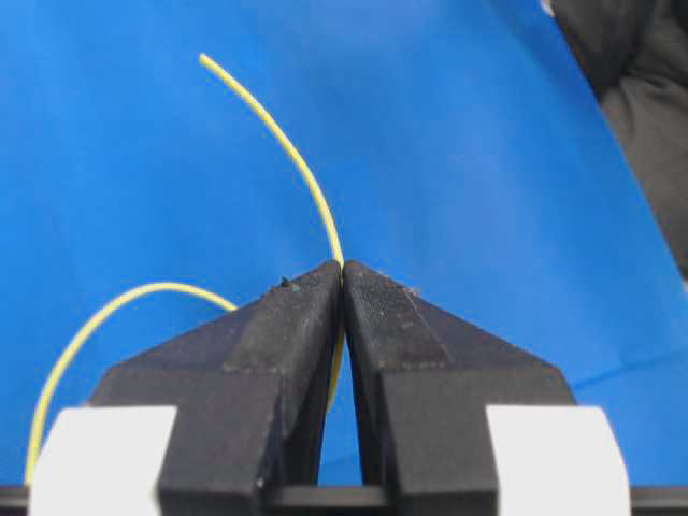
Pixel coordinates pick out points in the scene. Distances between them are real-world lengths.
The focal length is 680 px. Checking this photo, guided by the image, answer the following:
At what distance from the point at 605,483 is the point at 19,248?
258 millimetres

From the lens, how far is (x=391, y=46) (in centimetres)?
32.3

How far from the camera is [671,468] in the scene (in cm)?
28.2

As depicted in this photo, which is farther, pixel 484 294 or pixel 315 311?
pixel 484 294

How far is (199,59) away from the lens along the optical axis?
306 mm

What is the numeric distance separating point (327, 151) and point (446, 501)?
25.0 cm

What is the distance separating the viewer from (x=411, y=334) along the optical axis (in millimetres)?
95

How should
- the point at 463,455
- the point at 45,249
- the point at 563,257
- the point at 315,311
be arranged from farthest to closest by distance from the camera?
the point at 563,257
the point at 45,249
the point at 315,311
the point at 463,455

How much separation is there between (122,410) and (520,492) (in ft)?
0.130

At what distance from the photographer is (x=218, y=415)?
69 mm

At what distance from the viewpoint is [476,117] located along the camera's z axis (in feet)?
1.047

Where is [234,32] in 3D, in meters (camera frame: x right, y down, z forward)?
(-0.044, -0.101, 0.313)

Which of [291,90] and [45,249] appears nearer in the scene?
[45,249]

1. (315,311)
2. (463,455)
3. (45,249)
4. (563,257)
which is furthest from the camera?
(563,257)

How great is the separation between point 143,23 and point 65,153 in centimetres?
7.1

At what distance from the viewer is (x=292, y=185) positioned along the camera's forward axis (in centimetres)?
29.6

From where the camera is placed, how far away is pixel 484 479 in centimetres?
6.2

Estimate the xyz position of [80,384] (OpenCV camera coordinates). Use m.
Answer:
(-0.096, 0.050, 0.259)

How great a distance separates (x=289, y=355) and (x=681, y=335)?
27.1 cm

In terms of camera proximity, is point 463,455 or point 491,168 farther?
point 491,168

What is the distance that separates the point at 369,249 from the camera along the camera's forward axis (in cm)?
29.2

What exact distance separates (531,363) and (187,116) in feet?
0.808

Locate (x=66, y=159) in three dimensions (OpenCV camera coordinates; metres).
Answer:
(-0.111, -0.039, 0.284)
